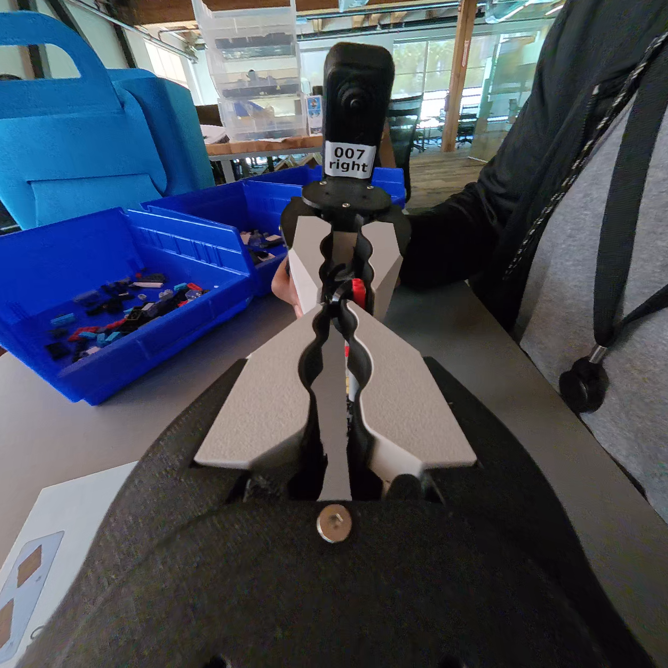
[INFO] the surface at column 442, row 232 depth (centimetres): 36
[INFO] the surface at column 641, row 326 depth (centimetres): 17
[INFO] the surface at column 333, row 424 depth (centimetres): 22
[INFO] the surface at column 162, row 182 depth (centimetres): 50
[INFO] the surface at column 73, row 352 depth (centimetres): 32
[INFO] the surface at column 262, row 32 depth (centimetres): 126
